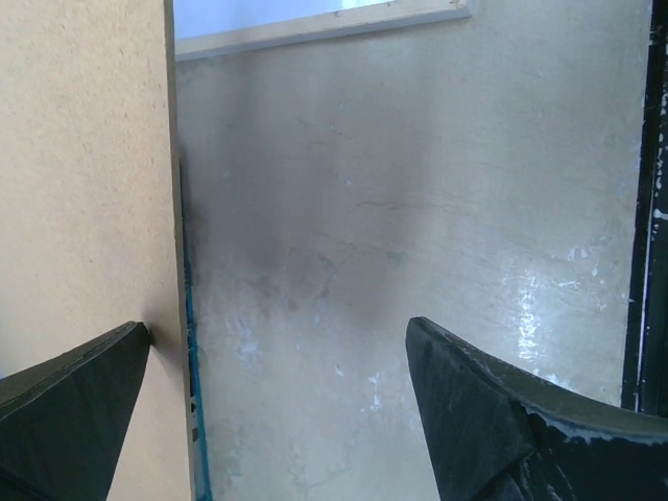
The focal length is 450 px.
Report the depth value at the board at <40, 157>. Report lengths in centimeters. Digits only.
15

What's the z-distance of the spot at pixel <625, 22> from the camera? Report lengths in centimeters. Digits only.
32

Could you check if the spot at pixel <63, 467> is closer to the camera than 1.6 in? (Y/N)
N

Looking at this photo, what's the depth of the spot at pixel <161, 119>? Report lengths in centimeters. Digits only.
10

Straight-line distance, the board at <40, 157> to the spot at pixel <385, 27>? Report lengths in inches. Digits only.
13

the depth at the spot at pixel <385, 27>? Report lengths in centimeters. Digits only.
39

